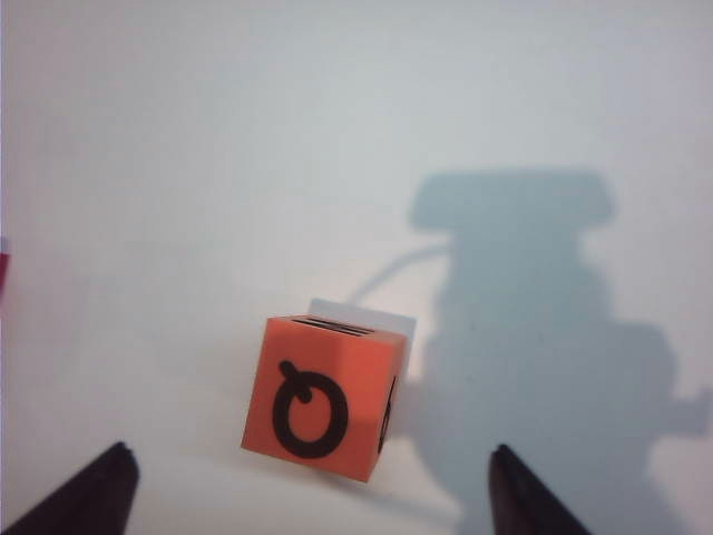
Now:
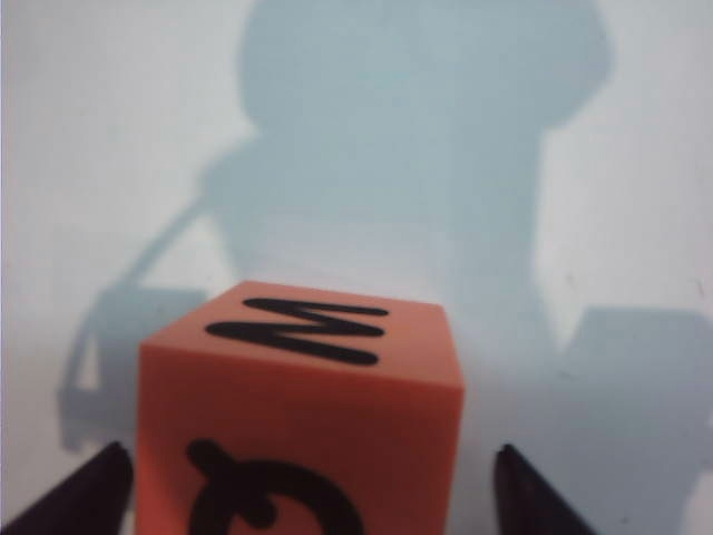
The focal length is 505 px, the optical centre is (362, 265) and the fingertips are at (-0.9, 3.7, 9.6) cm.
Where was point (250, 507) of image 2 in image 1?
[301, 392]
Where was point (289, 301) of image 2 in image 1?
[329, 322]
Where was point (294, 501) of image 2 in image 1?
[320, 390]
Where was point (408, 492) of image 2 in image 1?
[369, 388]
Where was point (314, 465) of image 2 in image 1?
[329, 372]
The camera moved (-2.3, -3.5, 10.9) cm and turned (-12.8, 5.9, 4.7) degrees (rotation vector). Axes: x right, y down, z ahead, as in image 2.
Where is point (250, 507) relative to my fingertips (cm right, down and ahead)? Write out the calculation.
Same point in image 1: (301, 392)
Lens distortion: small
With the camera's turn undone = (301, 392) rotated by (12.8, -5.9, -4.7) degrees = (256, 284)
Parallax in y = 284 - 507 = -223 px
Pixels from centre = 284 - 265 = 19 px
Depth = (focal length * move down - pixels from centre * move ahead) / parallax = (505 * (-3.5) - 19 * 10.9) / (-223) = (-1767.5 - 207.1) / (-223) = -1974.6 / (-223) = 8.9 cm
Right of the camera = (x - centre x) * depth / focal length = (250 - 362) * 8.9 / 505 = -2.0 cm
Down from the camera = (y - centre y) * depth / focal length = (507 - 265) * 8.9 / 505 = 4.3 cm
Offset = (right, down, depth) - fingertips = (-2.0, 4.3, 8.9) - (-0.9, 3.7, 9.6) = (-1.1, 0.6, -0.7) cm
Is that point where the fingertips would close? yes
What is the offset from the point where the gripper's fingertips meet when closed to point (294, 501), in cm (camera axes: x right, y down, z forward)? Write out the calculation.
Same point in image 1: (320, 390)
Lens distortion: small
With the camera's turn undone = (320, 390) rotated by (12.8, -5.9, -4.7) degrees = (275, 281)
Parallax in y = 281 - 501 = -220 px
Pixels from centre = 281 - 265 = 16 px
Depth = (focal length * move down - pixels from centre * move ahead) / parallax = (505 * (-3.5) - 16 * 10.9) / (-220) = (-1767.5 - 174.4) / (-220) = -1941.9 / (-220) = 8.8 cm
Right of the camera = (x - centre x) * depth / focal length = (294 - 362) * 8.8 / 505 = -1.2 cm
Down from the camera = (y - centre y) * depth / focal length = (501 - 265) * 8.8 / 505 = 4.1 cm
Offset = (right, down, depth) - fingertips = (-1.2, 4.1, 8.8) - (-0.9, 3.7, 9.6) = (-0.3, 0.4, -0.8) cm
Is that point where the fingertips would close? yes
